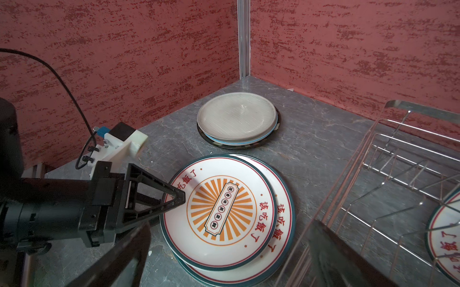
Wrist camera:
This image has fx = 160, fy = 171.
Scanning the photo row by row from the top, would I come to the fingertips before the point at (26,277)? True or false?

true

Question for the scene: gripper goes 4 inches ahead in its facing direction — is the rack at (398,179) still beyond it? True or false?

true

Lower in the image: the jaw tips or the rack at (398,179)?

the jaw tips

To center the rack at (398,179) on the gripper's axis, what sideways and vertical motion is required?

right 317 millimetres, down 108 millimetres

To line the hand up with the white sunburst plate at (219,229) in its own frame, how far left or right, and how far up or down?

left 10 millimetres, down 138 millimetres

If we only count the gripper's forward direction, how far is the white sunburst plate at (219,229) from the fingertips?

~100 millimetres

